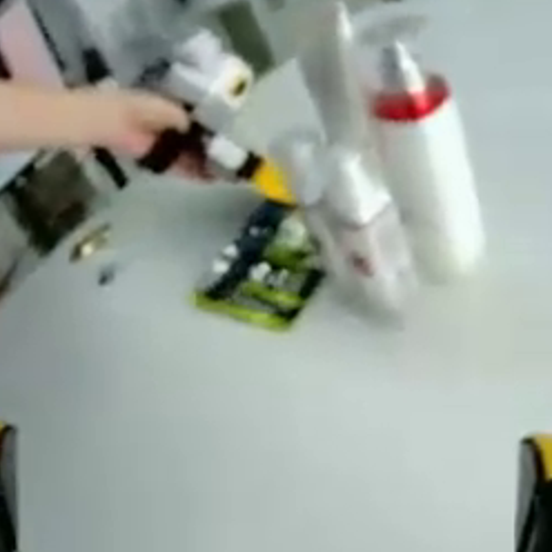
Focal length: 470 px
[request] For the small white bottle at column 375, row 252, is its width over 0.6 inches?
[reply] yep
[request] What distance separates the small white bottle at column 375, row 252 from the camera?
[reply] About 10.1 inches from the camera.
